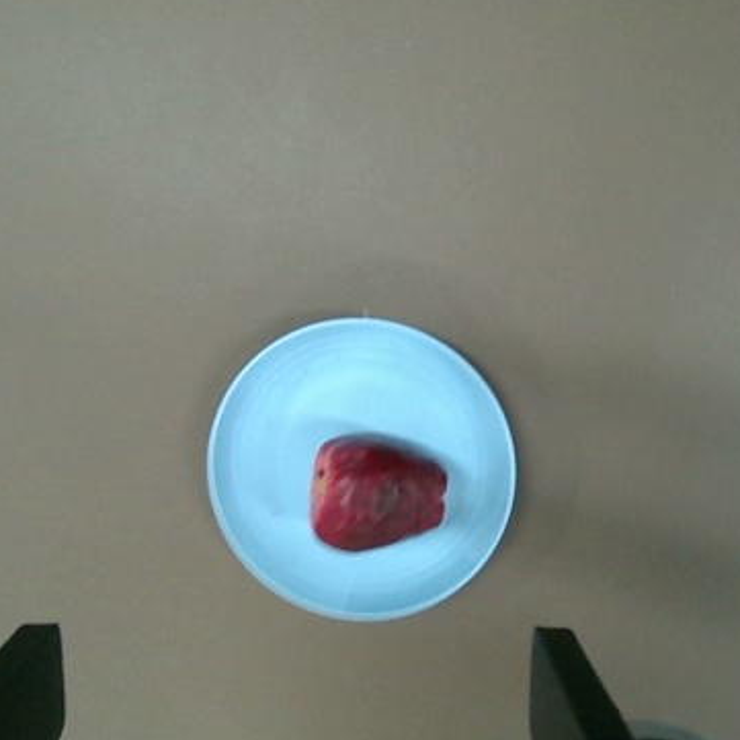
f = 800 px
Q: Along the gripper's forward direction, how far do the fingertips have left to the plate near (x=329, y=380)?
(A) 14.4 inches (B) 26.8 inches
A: A
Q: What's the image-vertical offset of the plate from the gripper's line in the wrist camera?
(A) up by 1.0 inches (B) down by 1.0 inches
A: A
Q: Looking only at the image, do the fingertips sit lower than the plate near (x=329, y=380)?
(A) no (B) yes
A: B
